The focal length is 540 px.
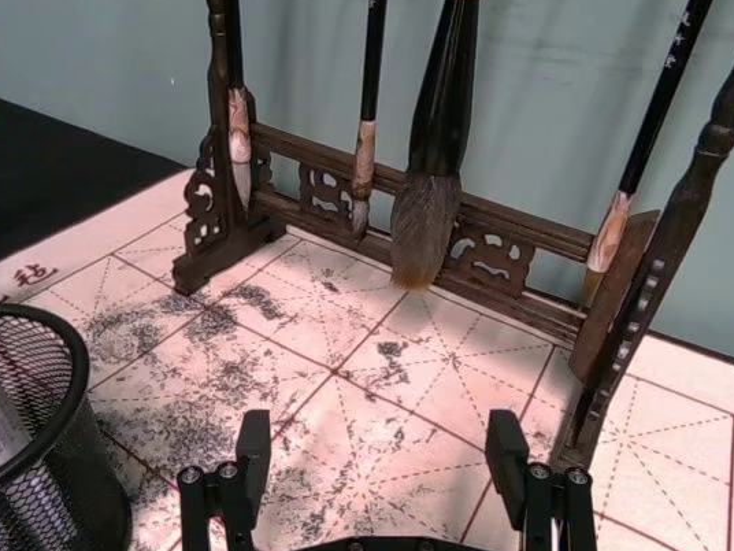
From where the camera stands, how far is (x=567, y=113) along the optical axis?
32.5cm

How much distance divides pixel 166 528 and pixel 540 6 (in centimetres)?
32.8

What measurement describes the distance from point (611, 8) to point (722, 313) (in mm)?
193

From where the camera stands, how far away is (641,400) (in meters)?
0.303

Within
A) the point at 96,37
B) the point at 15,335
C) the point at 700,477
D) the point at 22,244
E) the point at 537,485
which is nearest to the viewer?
the point at 537,485

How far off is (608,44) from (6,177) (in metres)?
0.473

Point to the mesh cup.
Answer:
[17,476]

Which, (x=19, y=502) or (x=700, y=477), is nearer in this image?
(x=19, y=502)

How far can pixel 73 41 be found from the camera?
0.502m

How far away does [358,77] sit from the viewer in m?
0.380

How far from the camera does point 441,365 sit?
1.036ft

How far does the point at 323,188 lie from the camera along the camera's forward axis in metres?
0.311

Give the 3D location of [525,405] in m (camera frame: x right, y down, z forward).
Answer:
(0.086, 0.070, 0.297)

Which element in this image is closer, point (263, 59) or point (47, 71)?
point (263, 59)

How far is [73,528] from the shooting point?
18.4cm

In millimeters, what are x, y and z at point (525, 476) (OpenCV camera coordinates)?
(41, 51, 141)

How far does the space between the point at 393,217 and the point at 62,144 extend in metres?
0.402

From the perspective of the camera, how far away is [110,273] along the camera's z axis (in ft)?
1.184
